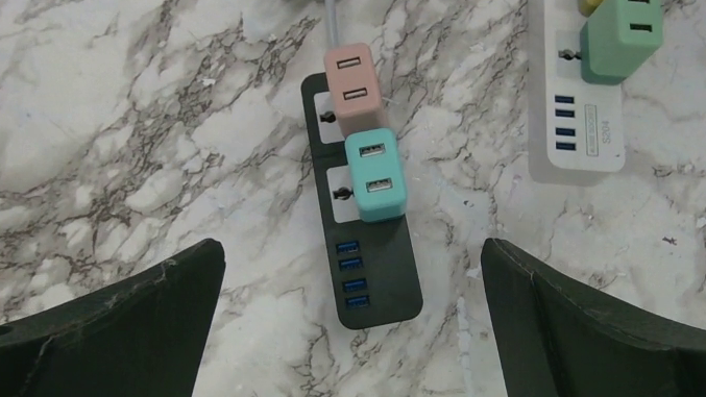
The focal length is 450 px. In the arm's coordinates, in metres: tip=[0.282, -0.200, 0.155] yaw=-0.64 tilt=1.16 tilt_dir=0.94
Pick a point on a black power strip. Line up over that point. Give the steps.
Black power strip: pixel (376, 288)
Going straight down, the gripper lands at: (364, 283)
Gap right in the image ≈ 0.007 m
Gap up in the image ≈ -0.003 m
Image right, in the arm's axes = (cos(yaw), sin(yaw)) = (cos(-0.64), sin(-0.64)) = (0.802, -0.597)
Image up, in the arm's axes = (-sin(yaw), cos(yaw)) = (0.597, 0.802)
Move = gap right · image right + gap up · image up = 0.007 · (0.802, -0.597) + (-0.003) · (0.597, 0.802) = (0.004, -0.007) m
New position = tip + move = (0.282, -0.200) + (0.004, -0.007) = (0.286, -0.207) m
Length of the move = √(0.004² + (-0.007)²) = 0.008 m
Lined up before the move (within 0.02 m)? 0.008 < 0.02, so yes
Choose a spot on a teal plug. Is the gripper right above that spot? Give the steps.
Teal plug: pixel (370, 146)
Going straight down, the gripper lands at: (364, 283)
Gap right in the image ≈ 0.004 m
Gap up in the image ≈ 0.062 m
Image right, in the arm's axes = (cos(yaw), sin(yaw)) = (cos(-0.64), sin(-0.64)) = (0.802, -0.597)
Image up, in the arm's axes = (-sin(yaw), cos(yaw)) = (0.597, 0.802)
Move = gap right · image right + gap up · image up = 0.004 · (0.802, -0.597) + 0.062 · (0.597, 0.802) = (0.040, 0.047) m
New position = tip + move = (0.282, -0.200) + (0.040, 0.047) = (0.322, -0.153) m
Length of the move = √(0.040² + 0.047²) = 0.062 m
Lined up (within 0.02 m)? 0.062 ≥ 0.02, so no
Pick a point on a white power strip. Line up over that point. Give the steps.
White power strip: pixel (576, 131)
Going straight down, the gripper lands at: (364, 283)
Gap right in the image ≈ 0.130 m
Gap up in the image ≈ 0.092 m
Image right, in the arm's axes = (cos(yaw), sin(yaw)) = (cos(-0.64), sin(-0.64)) = (0.802, -0.597)
Image up, in the arm's axes = (-sin(yaw), cos(yaw)) = (0.597, 0.802)
Move = gap right · image right + gap up · image up = 0.130 · (0.802, -0.597) + 0.092 · (0.597, 0.802) = (0.159, -0.004) m
New position = tip + move = (0.282, -0.200) + (0.159, -0.004) = (0.441, -0.204) m
Length of the move = √(0.159² + (-0.004)²) = 0.159 m
Lined up before the move (within 0.02 m)? 0.159 ≥ 0.02, so no
